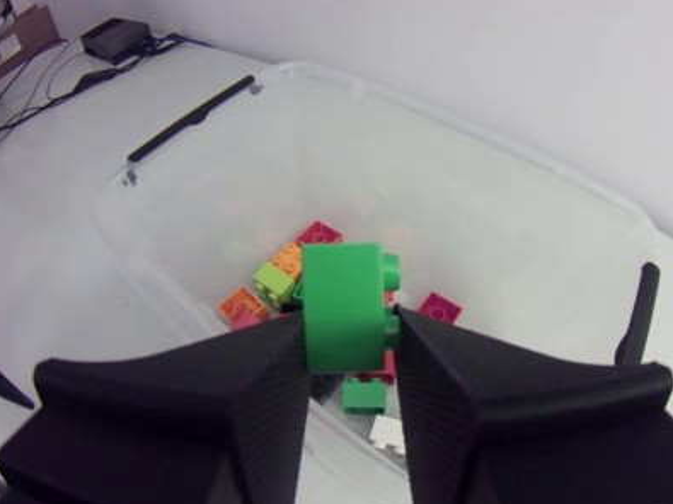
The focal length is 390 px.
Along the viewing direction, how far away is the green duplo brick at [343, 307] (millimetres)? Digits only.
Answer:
92
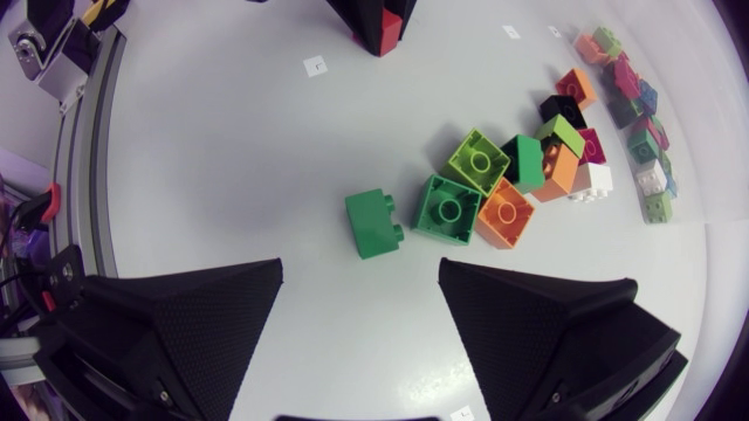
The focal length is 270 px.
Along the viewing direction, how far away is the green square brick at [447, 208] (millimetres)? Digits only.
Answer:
148
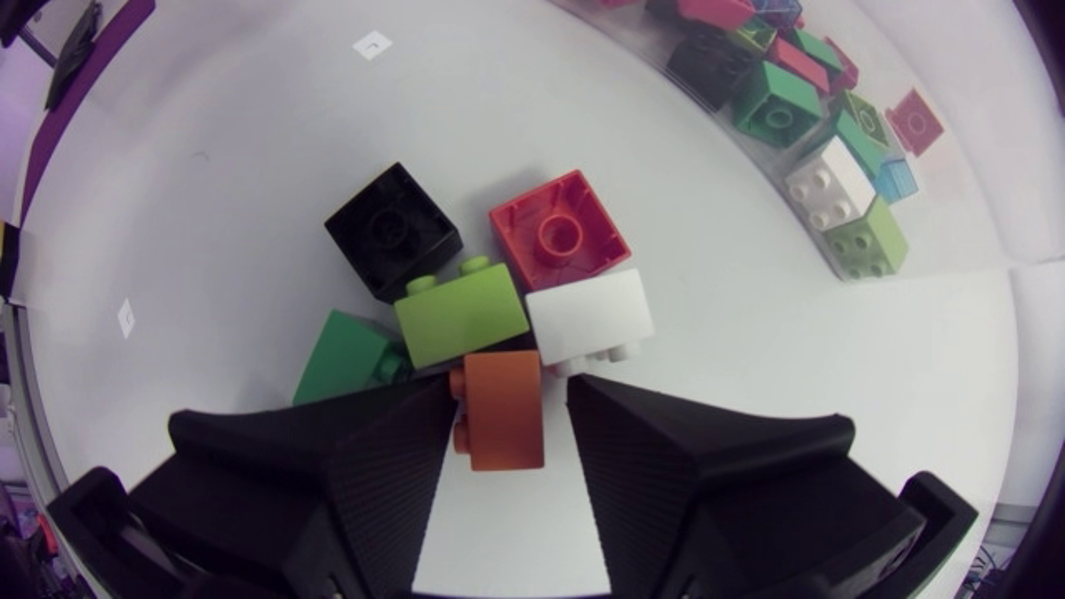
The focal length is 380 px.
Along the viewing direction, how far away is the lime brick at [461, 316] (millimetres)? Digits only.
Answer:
96
